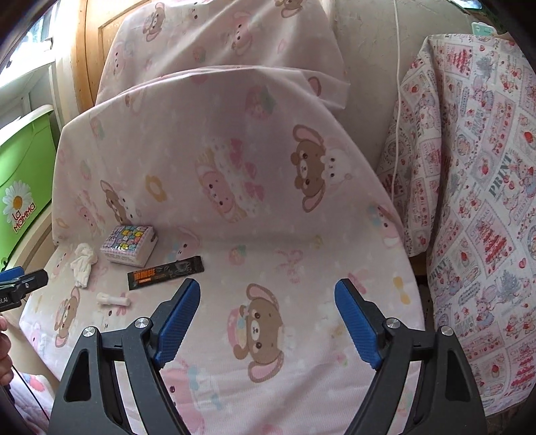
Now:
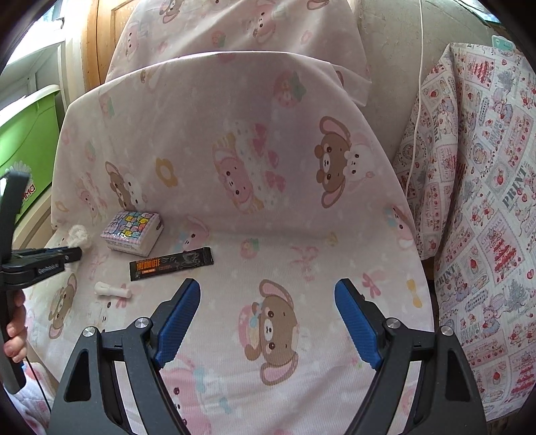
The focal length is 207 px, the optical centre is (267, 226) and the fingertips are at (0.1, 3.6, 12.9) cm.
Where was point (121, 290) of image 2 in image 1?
[121, 298]
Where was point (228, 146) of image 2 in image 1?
[208, 161]
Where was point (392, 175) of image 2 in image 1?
[371, 175]
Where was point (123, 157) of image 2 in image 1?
[116, 175]
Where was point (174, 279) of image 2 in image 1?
[168, 287]
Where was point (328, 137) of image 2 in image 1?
[303, 144]
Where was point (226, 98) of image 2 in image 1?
[202, 117]
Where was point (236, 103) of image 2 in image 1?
[211, 121]
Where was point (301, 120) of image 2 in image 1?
[274, 131]
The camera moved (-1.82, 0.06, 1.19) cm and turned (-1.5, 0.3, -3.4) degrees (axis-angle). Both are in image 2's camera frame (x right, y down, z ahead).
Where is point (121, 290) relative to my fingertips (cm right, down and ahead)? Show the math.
Same point in image 1: (121, 298)
Lens distortion: too large to triangulate
Depth by eye ≈ 17.2 cm
Right of the camera ≈ -15.6 cm
Down from the camera ≈ 6.8 cm
From the fingertips = (right, down, depth) - fingertips = (-15.6, 6.8, 17.2) - (0.1, 3.6, 12.9) = (-15.7, 3.2, 4.3) cm
Would closing now pinch that exact spot? no
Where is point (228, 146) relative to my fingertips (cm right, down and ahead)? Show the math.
Same point in image 1: (208, 161)
Lens distortion: too large to triangulate
Depth by eye ≈ 16.8 cm
Right of the camera ≈ -3.4 cm
Down from the camera ≈ -6.9 cm
From the fingertips = (right, down, depth) - fingertips = (-3.4, -6.9, 16.8) - (0.1, 3.6, 12.9) = (-3.5, -10.5, 3.9) cm
Would closing now pinch that exact spot? no
